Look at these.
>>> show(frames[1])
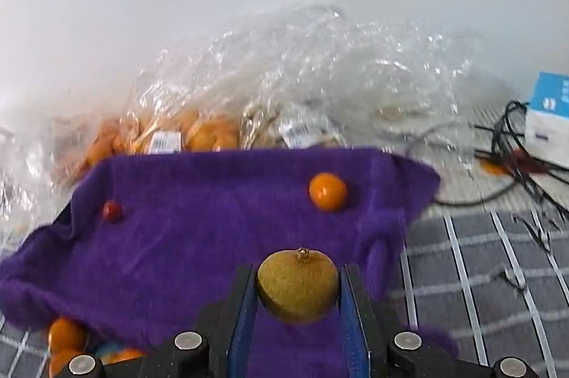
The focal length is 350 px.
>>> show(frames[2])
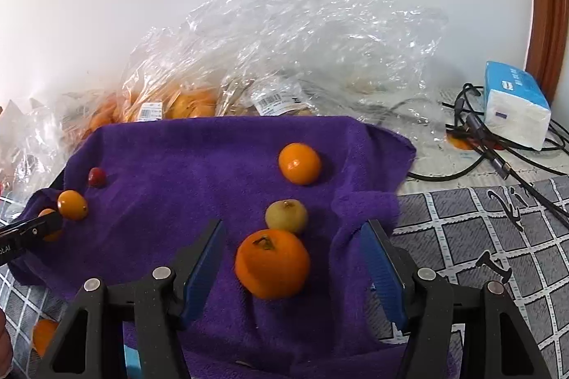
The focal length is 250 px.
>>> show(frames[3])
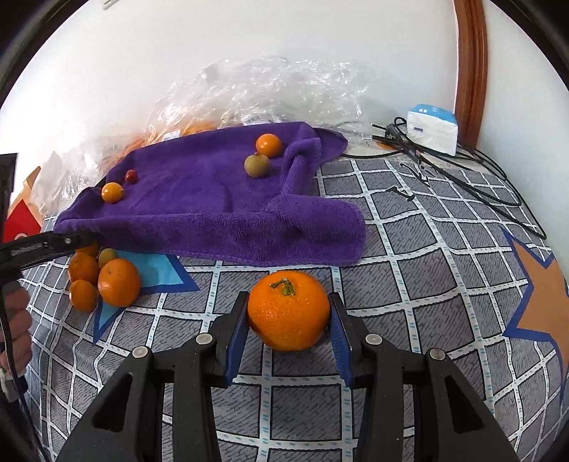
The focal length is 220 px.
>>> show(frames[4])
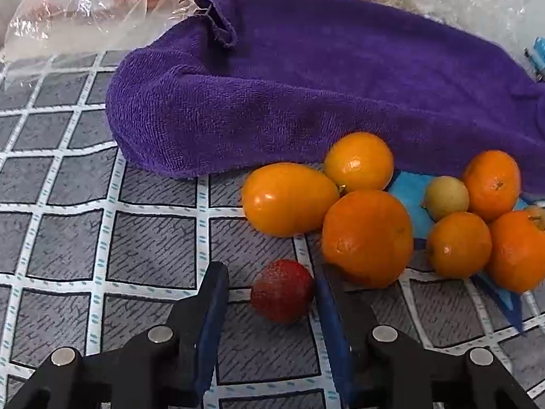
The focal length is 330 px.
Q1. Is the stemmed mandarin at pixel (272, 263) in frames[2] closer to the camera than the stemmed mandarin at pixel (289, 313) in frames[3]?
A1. Nope

